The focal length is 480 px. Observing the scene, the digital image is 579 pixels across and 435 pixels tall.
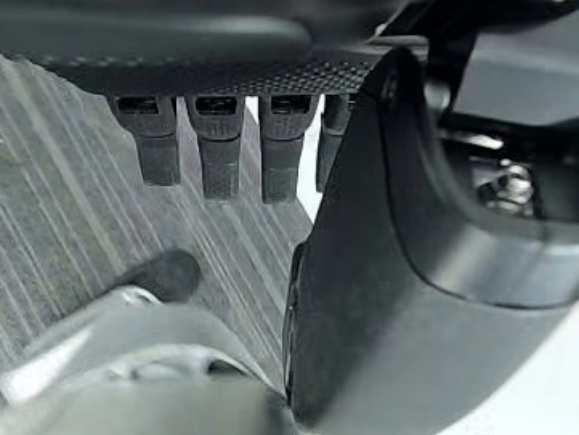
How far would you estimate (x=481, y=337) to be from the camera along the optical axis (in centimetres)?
6.4

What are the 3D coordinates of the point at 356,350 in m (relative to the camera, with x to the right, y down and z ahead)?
(0.010, 0.020, 0.075)

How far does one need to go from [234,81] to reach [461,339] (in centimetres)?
5.9

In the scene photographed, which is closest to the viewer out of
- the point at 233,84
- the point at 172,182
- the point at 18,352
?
the point at 233,84

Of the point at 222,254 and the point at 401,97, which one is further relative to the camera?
the point at 222,254

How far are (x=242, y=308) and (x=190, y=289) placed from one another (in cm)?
6.9

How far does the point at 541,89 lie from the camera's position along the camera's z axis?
58 mm

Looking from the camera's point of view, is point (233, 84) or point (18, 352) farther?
point (18, 352)

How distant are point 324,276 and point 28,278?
548 millimetres

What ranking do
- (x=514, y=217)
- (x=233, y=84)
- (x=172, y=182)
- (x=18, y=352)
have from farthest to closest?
(x=18, y=352) > (x=172, y=182) > (x=233, y=84) > (x=514, y=217)

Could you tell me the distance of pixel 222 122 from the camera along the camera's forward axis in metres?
0.14

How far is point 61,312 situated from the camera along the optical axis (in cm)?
54.2

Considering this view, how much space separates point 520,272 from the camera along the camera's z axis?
0.184 feet

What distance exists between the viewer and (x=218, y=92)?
0.321 ft

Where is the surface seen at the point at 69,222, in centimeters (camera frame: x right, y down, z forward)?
(-25.5, 0.6, 55.1)

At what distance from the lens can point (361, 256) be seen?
0.220ft

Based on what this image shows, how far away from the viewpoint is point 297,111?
0.13 m

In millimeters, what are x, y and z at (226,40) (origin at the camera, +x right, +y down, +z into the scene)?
(-8, -23, 62)

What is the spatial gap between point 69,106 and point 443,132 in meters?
0.59

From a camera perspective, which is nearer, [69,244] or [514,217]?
[514,217]

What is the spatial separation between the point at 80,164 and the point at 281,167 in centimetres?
47.2

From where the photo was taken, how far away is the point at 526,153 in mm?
64

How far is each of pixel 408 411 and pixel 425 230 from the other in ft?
0.13
